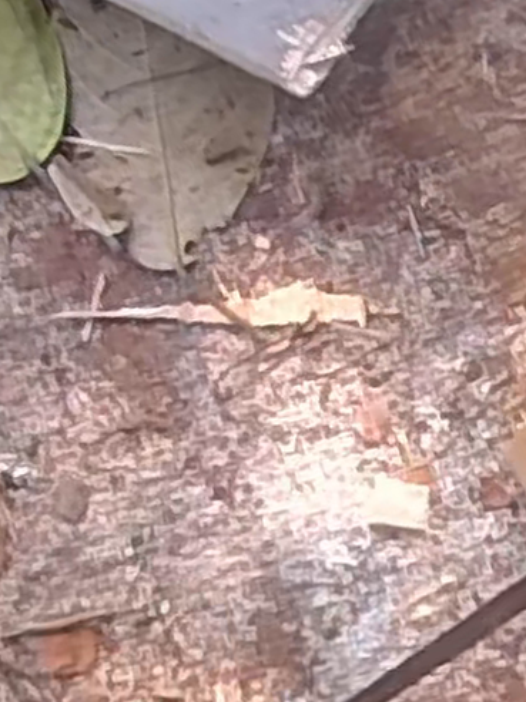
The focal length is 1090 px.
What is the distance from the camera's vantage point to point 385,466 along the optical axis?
423 millimetres

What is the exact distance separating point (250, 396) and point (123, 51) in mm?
170

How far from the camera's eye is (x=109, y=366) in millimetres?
448

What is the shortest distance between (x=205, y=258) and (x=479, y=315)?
0.374ft

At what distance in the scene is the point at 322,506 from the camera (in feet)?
1.384

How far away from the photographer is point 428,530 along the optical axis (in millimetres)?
414

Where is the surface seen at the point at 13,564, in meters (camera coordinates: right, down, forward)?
(-0.093, 0.078, 0.427)

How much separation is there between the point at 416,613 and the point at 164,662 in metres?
0.092

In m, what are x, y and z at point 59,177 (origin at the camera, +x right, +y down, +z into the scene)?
(-0.088, -0.075, 0.467)

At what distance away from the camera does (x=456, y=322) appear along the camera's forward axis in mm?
434

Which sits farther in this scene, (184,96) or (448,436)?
(184,96)

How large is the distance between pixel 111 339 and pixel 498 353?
0.155m

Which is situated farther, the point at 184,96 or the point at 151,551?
the point at 184,96

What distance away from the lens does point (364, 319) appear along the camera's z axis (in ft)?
1.435

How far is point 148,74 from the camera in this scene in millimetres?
479

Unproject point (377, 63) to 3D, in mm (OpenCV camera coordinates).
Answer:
(51, -127, 470)

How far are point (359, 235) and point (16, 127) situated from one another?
0.527 ft

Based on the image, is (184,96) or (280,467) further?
(184,96)

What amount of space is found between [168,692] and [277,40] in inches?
9.60

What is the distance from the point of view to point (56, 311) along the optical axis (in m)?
0.456

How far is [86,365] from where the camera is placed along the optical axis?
17.66 inches
